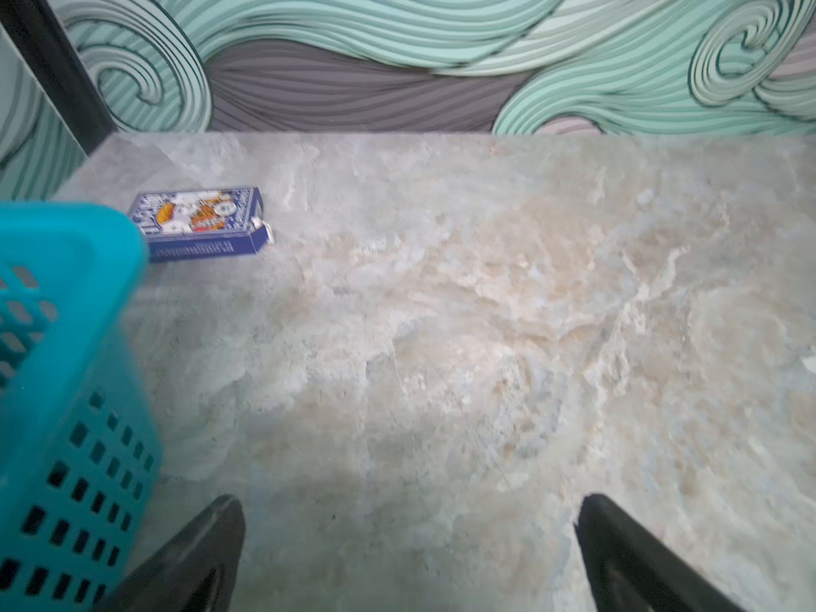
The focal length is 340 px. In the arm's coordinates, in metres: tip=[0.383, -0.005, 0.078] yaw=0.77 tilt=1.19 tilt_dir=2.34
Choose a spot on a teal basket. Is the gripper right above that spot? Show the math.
Teal basket: at (33, 271)
Where the gripper would land: (407, 548)
Error right in the image ≈ -0.139 m
Error up in the image ≈ 0.066 m
Image right, in the arm's axes = (cos(yaw), sin(yaw)) = (cos(0.77), sin(0.77)) = (0.718, 0.696)
Image up, in the arm's axes = (-sin(yaw), cos(yaw)) = (-0.696, 0.718)
Move = error right × image right + error up × image up = -0.139 × (0.718, 0.696) + 0.066 × (-0.696, 0.718) = (-0.146, -0.049) m
Goal = tip + move = (0.383, -0.005) + (-0.146, -0.049) = (0.237, -0.054) m
Distance to move = √((-0.146)² + (-0.049)²) = 0.154 m
Lined up (within 0.02 m)? 0.154 ≥ 0.02, so no
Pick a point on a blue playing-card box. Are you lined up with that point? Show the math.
Blue playing-card box: at (200, 224)
Where the gripper would land: (407, 548)
Error right in the image ≈ -0.151 m
Error up in the image ≈ 0.179 m
Image right, in the arm's axes = (cos(yaw), sin(yaw)) = (cos(0.77), sin(0.77)) = (0.718, 0.696)
Image up, in the arm's axes = (-sin(yaw), cos(yaw)) = (-0.696, 0.718)
Move = error right × image right + error up × image up = -0.151 × (0.718, 0.696) + 0.179 × (-0.696, 0.718) = (-0.233, 0.023) m
Goal = tip + move = (0.383, -0.005) + (-0.233, 0.023) = (0.150, 0.018) m
Distance to move = √((-0.233)² + 0.023²) = 0.234 m
Lined up (within 0.02 m)? 0.234 ≥ 0.02, so no
